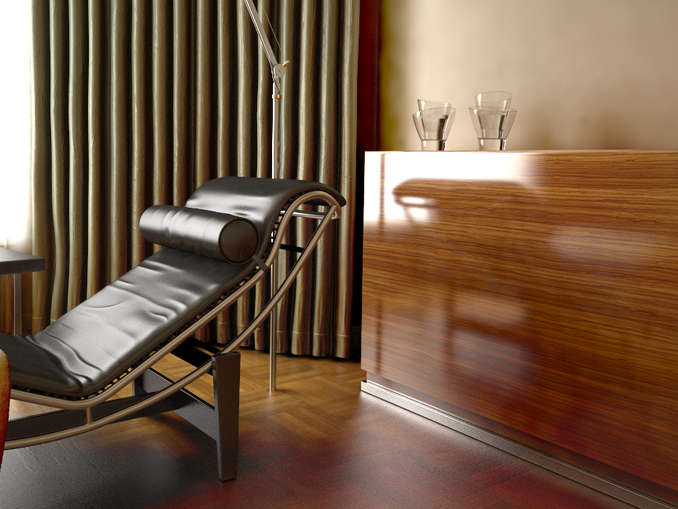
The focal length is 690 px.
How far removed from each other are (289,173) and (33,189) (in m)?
1.20

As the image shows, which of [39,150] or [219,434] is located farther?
[39,150]

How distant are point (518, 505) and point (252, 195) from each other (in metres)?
1.10

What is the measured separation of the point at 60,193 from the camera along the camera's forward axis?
3.15 m

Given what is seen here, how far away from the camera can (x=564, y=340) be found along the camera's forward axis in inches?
75.3

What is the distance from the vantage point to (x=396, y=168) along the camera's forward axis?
2.40 m

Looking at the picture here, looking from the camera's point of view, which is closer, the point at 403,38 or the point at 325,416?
the point at 325,416

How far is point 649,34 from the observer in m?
2.09

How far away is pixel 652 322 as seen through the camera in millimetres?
1709

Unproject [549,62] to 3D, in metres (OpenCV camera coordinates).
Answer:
(0.74, -0.67, 2.38)

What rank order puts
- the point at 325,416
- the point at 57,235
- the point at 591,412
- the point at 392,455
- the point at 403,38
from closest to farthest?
the point at 591,412 < the point at 392,455 < the point at 325,416 < the point at 403,38 < the point at 57,235

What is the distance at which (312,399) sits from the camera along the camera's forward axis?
2555mm

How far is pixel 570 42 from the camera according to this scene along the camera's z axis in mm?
2311

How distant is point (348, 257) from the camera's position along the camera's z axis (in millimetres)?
2971

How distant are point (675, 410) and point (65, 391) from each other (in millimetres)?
1437

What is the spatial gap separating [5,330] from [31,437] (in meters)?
1.85

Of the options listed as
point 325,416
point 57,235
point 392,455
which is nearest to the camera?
point 392,455

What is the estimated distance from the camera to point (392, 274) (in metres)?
2.45

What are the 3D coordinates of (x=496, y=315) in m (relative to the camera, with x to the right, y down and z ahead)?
(0.47, 0.18, 2.09)

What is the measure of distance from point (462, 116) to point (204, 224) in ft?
4.14

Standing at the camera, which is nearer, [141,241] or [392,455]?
[392,455]

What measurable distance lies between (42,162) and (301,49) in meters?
1.30

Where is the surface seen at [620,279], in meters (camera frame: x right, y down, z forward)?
(0.71, 0.06, 1.77)
